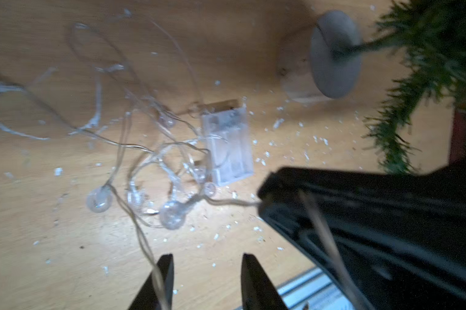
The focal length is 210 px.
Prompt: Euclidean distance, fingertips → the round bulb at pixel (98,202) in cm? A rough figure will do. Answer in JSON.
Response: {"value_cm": 14}

